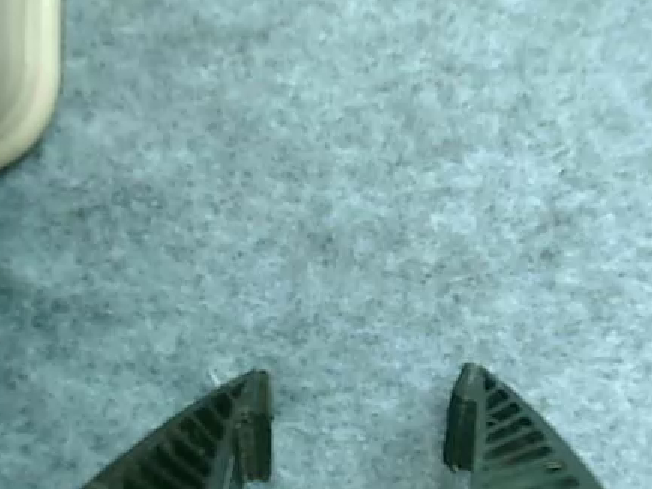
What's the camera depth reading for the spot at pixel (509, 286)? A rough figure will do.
around 14 centimetres
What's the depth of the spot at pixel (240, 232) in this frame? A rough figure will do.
around 13 centimetres
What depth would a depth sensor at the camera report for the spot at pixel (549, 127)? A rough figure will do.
around 14 centimetres
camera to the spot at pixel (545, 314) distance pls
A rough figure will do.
around 14 centimetres
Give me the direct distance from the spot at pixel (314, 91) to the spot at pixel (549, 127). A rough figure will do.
around 5 centimetres
